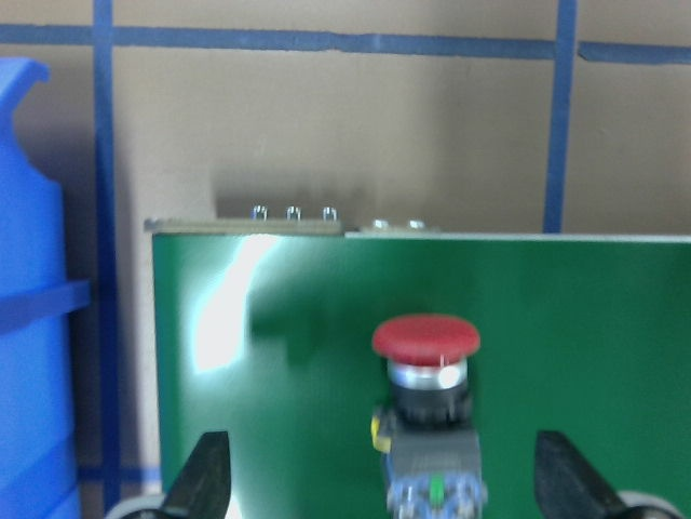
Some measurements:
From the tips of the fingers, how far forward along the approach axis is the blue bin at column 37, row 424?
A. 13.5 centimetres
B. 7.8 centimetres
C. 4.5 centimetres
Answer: B.
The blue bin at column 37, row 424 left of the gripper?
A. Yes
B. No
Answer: A.
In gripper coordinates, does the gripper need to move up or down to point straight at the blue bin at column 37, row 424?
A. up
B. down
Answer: B.
